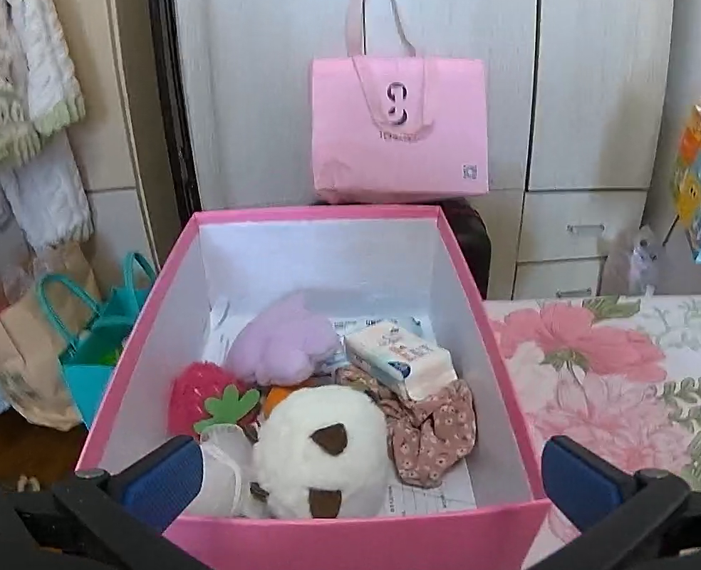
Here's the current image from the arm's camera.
Q: Distance between the spot at pixel (655, 260) and the spot at pixel (430, 57) please
Answer in inches. Just the number.
A: 28.3
Q: Distance between the spot at pixel (400, 287) and the spot at pixel (501, 221) please
Answer in inches. Just the number.
A: 31.0
Q: Distance between the spot at pixel (380, 288) and the spot at pixel (553, 296) please
Answer in inches. Just the number.
A: 38.3
Q: Where along the depth axis is the spot at pixel (655, 260), counting from the camera? Answer in inches. Just the number.
A: 44.4
Q: Seen from the camera, which is farther off, the spot at pixel (380, 288) or the spot at pixel (553, 296)?
A: spot at pixel (553, 296)
Q: Which is the far one, the spot at pixel (400, 287) or the spot at pixel (542, 192)?
A: spot at pixel (542, 192)
Q: From the camera, how far is the spot at pixel (501, 221)? Answer in inches. Just the number.
A: 46.1
Q: How far from the camera would you say the spot at pixel (430, 57) is? Answer in inches. Just the number.
A: 35.5
